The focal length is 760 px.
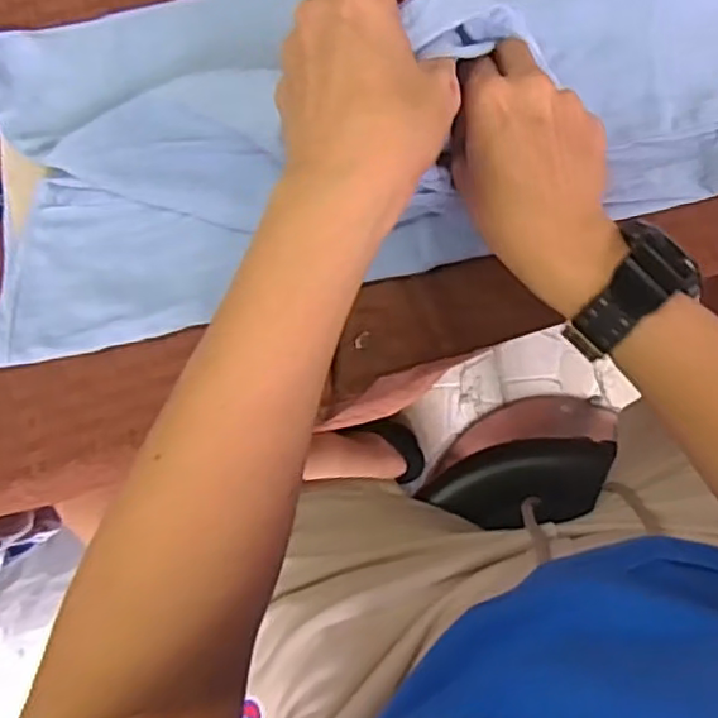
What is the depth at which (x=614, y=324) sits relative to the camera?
331 millimetres

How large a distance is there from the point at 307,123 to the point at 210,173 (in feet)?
0.580

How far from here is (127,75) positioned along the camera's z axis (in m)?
0.511

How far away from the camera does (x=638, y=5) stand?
427 mm

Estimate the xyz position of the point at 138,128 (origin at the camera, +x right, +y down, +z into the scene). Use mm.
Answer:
(-122, -140, 478)

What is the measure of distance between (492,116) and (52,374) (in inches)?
12.44

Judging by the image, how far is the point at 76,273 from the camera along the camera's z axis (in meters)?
0.510

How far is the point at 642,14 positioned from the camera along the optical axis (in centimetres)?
42.7

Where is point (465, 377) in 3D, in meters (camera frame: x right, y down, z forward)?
(0.165, 0.022, 1.103)

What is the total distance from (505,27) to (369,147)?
0.491 ft

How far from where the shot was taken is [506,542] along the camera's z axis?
52.1cm

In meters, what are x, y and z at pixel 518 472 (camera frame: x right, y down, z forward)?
(0.142, 0.094, 0.646)

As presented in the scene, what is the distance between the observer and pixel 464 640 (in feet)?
1.403

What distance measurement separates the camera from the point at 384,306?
47.7 centimetres

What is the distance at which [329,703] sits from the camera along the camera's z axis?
513 millimetres
